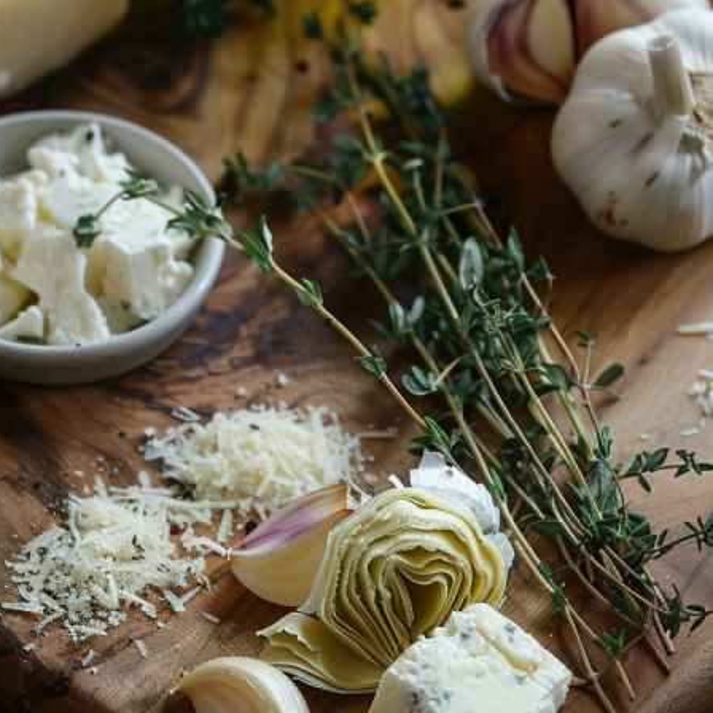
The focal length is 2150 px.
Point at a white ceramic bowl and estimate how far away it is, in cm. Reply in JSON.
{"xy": [7, 159], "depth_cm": 56.4}
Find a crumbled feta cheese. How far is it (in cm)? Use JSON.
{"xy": [48, 249], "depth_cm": 51.6}
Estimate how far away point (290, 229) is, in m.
0.559
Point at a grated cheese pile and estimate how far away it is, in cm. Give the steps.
Location: (167, 519)
Endpoints: (5, 608), (336, 417)
Size in pixels = √((336 - 5)² + (608 - 417)²) = 382 px
True size ≈ 8.7 cm
Distance from the camera = focal length · true size / size in pixels = 2150 · 8.7 / 382 = 49.0 cm
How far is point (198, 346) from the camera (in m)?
0.532
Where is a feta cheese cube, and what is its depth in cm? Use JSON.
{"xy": [470, 701], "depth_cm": 44.1}
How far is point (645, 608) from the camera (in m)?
0.474
